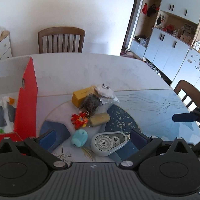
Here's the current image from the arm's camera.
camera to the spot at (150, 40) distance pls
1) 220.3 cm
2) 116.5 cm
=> 1) 220.3 cm
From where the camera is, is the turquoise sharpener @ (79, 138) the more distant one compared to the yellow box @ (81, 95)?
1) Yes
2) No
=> 2) No
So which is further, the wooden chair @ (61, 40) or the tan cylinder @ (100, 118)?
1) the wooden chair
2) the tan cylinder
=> 1) the wooden chair
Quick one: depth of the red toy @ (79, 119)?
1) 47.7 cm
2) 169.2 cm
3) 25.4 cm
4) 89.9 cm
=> 3) 25.4 cm
